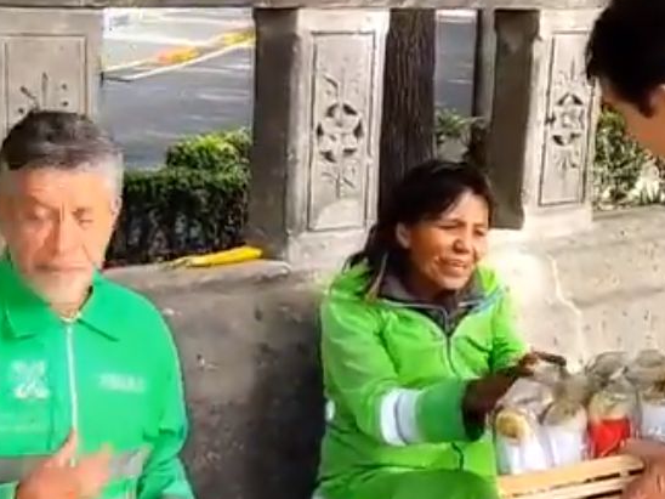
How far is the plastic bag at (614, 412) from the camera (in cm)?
275.6
